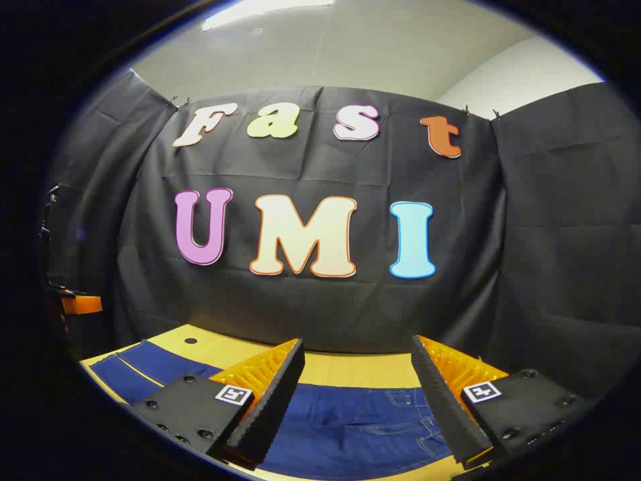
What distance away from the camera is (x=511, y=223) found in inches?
24.63

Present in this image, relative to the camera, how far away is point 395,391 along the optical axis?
1.309ft

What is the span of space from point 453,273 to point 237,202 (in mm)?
808

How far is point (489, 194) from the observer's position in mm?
656

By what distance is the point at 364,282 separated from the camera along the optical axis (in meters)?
0.67

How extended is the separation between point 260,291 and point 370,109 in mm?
888

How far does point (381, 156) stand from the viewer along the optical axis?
0.69 metres

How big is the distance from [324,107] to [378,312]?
0.91 m

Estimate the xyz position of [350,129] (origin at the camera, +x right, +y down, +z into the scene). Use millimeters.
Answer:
(95, -475, 706)

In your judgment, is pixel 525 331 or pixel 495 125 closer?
pixel 525 331

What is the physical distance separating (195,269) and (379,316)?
68.3 cm

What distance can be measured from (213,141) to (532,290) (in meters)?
1.41

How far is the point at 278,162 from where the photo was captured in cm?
69.4

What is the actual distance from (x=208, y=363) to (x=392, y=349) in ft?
2.10

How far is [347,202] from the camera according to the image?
0.68 meters

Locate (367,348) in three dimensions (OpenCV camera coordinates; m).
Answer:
(0.151, 0.435, 0.659)

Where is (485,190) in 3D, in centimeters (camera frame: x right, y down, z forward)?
(65.4, -24.4, 65.8)

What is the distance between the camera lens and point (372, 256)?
2.210ft

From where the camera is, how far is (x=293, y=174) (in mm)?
688
